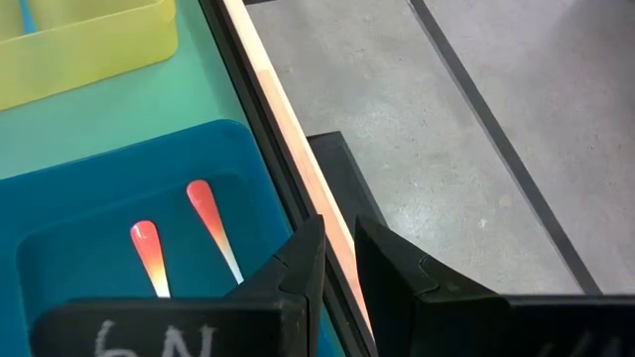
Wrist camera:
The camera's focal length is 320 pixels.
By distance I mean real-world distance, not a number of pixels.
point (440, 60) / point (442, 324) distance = 161.0 cm
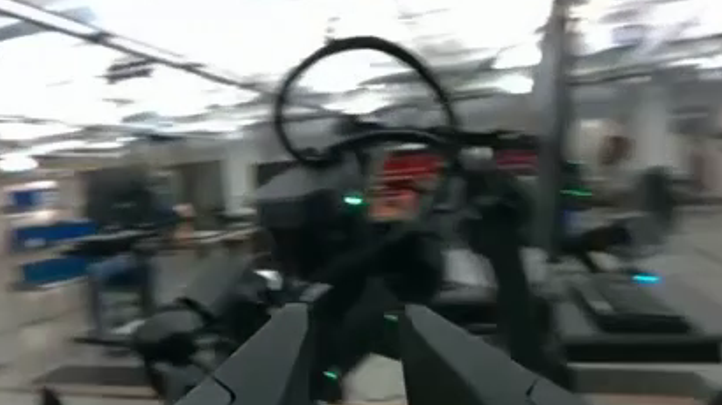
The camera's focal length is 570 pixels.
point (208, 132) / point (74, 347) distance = 218.1 cm
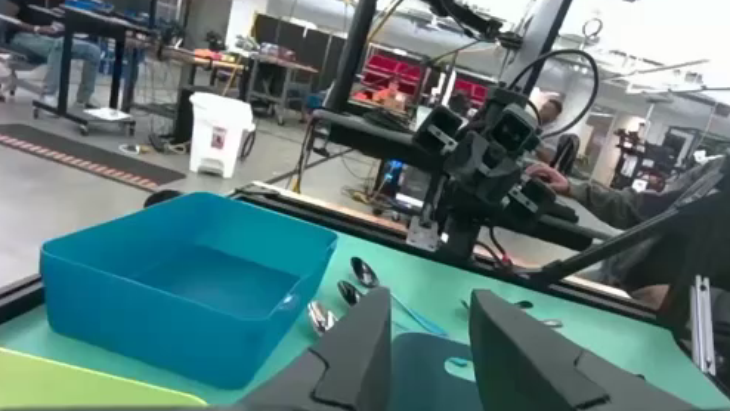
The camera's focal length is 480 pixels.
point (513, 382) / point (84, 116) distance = 474.8 cm
